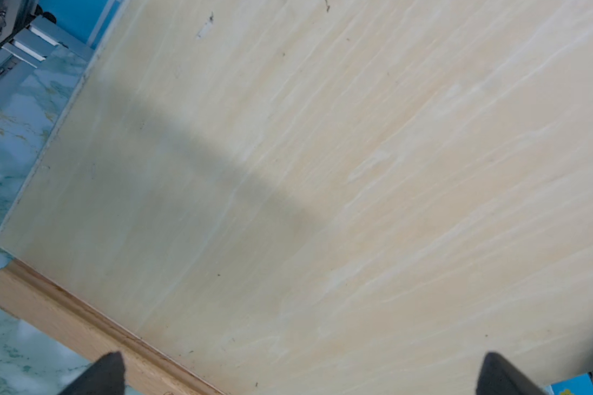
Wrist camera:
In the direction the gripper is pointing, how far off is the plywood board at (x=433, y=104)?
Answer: Around 0.076 meters to go.
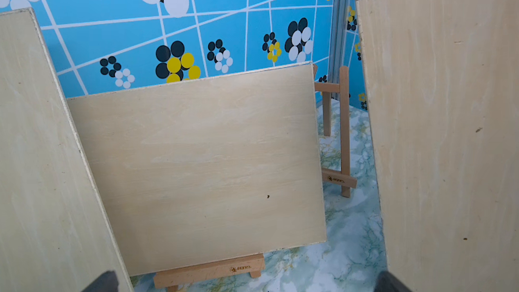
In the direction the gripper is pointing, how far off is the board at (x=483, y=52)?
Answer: Around 0.165 meters to go.
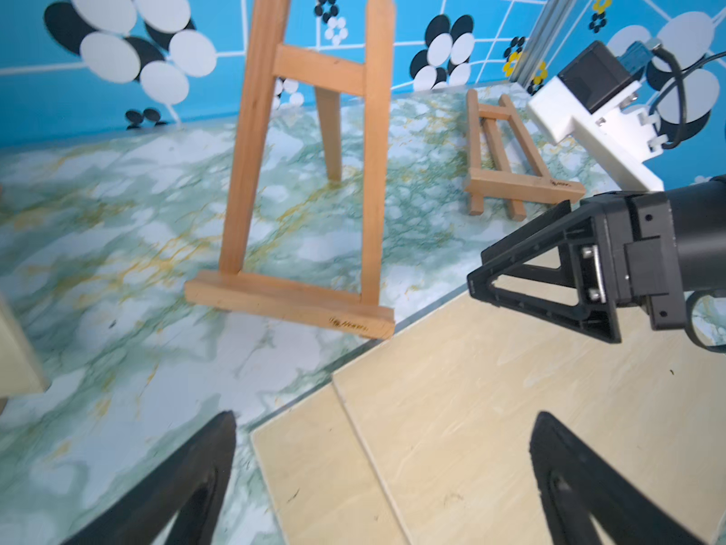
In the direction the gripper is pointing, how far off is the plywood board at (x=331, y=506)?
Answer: Around 0.075 meters to go.
